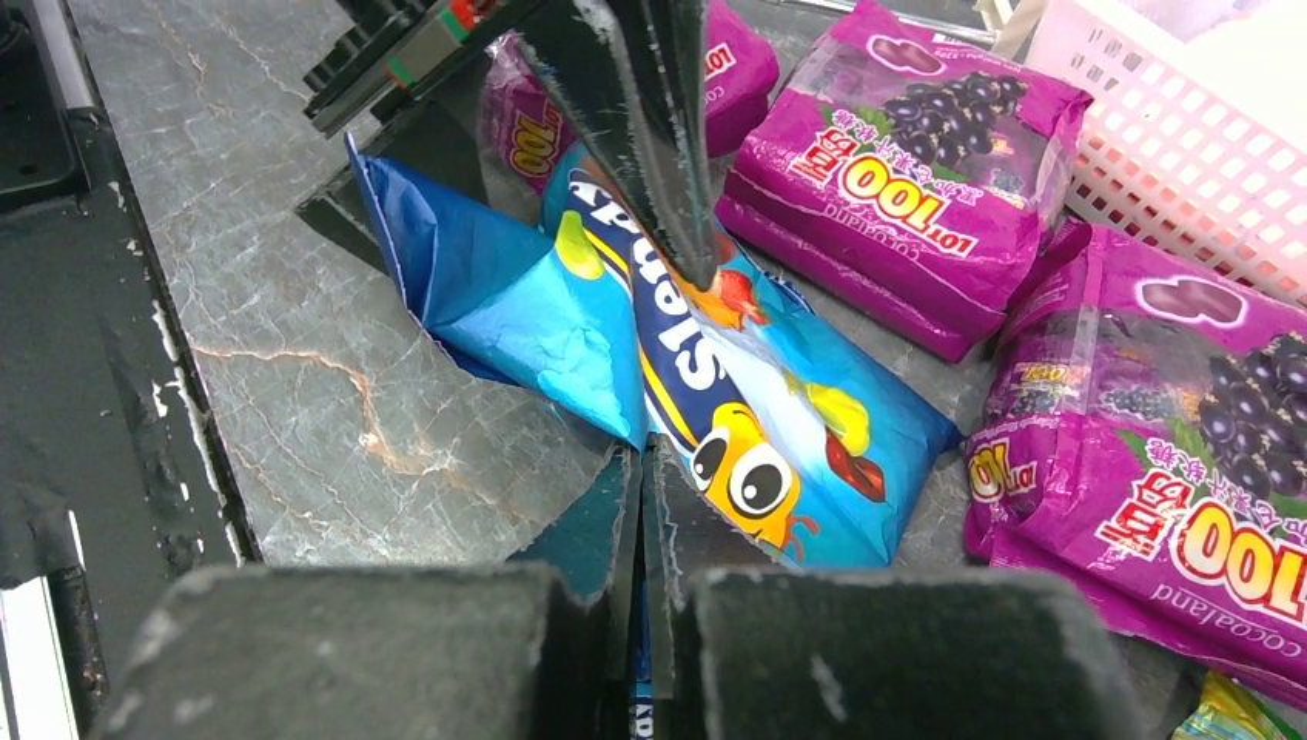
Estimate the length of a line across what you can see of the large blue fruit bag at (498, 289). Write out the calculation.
Real size ≈ 3.5 cm
Edges: (464, 367), (526, 226)
Size in the image = sqrt((526 - 464)^2 + (367 - 226)^2) = 154 px
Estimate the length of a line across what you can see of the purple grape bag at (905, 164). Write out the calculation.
Real size ≈ 12.6 cm
Edges: (779, 94), (1043, 241)
Size in the image = sqrt((1043 - 779)^2 + (241 - 94)^2) = 302 px
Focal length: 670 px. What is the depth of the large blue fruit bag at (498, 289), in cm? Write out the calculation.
Distance = focal length * real size / size in the image = 670 * 3.5 / 154 = 15.2 cm
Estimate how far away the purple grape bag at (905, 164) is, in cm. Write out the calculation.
Distance = focal length * real size / size in the image = 670 * 12.6 / 302 = 28.0 cm
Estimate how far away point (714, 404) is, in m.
0.157
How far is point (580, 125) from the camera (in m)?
0.153
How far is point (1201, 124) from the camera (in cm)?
28.5
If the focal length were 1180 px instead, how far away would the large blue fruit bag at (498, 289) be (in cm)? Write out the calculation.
Distance = focal length * real size / size in the image = 1180 * 3.5 / 154 = 26.8 cm
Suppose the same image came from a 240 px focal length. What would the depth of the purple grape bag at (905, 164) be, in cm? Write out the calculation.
Distance = focal length * real size / size in the image = 240 * 12.6 / 302 = 10.0 cm
